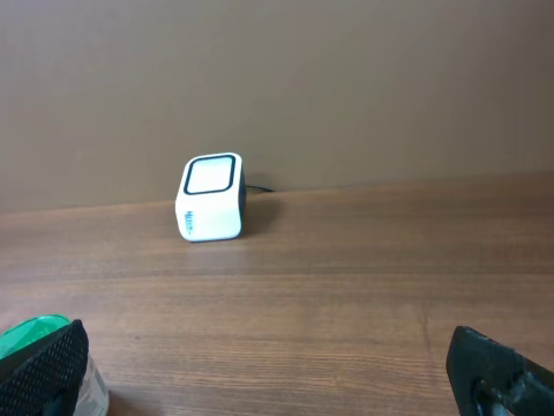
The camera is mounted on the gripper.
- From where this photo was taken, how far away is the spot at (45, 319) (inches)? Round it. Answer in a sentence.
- The distance between the lens and the spot at (45, 319) is 11 in.
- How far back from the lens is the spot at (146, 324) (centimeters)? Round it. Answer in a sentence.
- The distance from the camera to the spot at (146, 324) is 39 cm.
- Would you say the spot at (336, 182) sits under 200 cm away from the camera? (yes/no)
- Yes
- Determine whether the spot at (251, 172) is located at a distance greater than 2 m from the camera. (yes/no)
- No
